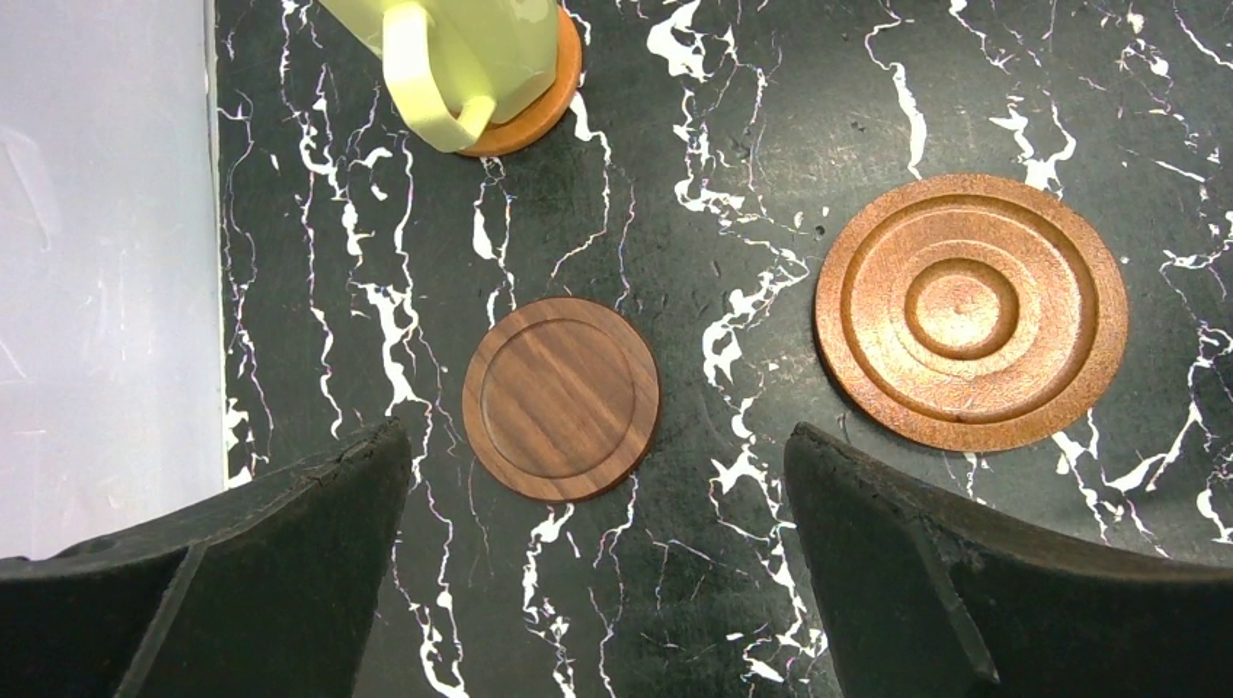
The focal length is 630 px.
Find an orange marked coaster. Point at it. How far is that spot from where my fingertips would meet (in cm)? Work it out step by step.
Where the fingertips would meet: pixel (595, 430), depth: about 14.9 cm
Orange marked coaster: pixel (969, 309), depth: about 24.2 cm
Forward = object depth - fingertip depth = 24.2 - 14.9 = 9.3 cm
Right of the fingertips: about 14.4 cm
Down from the fingertips: about -3.6 cm
Total distance = sqrt(forward^2 + right^2 + down^2) = sqrt(9.3^2 + 14.4^2 + (-3.6)^2) = 17.5 cm
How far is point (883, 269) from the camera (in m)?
0.250
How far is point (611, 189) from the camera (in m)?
0.291
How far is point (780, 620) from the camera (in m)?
0.244
